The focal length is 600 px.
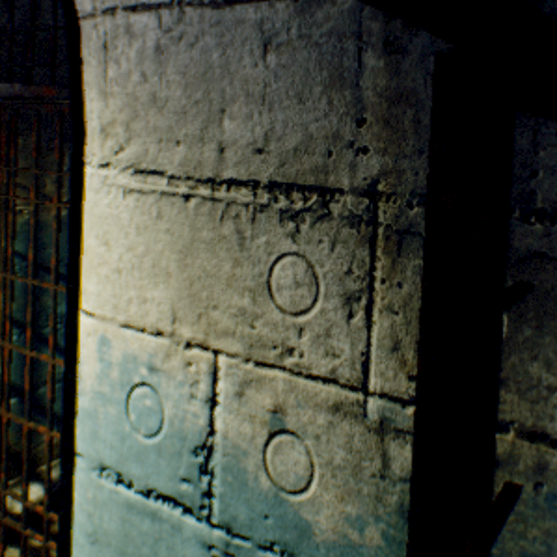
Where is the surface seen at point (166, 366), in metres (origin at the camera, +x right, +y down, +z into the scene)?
(-0.21, 0.17, 1.35)

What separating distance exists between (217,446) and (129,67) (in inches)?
31.0

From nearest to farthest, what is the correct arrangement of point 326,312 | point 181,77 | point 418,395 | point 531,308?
point 418,395 < point 531,308 < point 326,312 < point 181,77

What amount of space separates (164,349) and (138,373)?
100 mm

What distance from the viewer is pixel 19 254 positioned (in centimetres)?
339

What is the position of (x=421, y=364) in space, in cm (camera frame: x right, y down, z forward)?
(15, 9, 63)

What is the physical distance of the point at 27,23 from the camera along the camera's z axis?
120 inches

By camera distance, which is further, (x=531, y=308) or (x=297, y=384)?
(x=297, y=384)

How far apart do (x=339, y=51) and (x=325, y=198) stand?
255 millimetres

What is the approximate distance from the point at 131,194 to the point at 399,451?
2.48 feet

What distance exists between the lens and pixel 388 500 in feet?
3.47

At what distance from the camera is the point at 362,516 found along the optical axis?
110cm

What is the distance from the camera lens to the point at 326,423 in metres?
1.11

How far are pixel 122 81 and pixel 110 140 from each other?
13cm

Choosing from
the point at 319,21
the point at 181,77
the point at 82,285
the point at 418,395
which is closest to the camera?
the point at 418,395

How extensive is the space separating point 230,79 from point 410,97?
0.38 metres

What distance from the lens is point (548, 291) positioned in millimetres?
824

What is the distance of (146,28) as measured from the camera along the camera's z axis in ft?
4.02

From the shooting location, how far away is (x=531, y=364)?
2.82 ft

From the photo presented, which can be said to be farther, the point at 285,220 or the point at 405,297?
the point at 285,220

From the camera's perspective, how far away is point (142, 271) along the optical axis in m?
1.35

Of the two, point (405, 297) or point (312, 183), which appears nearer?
point (405, 297)

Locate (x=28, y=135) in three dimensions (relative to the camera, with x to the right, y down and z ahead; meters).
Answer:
(-1.25, -0.76, 3.27)
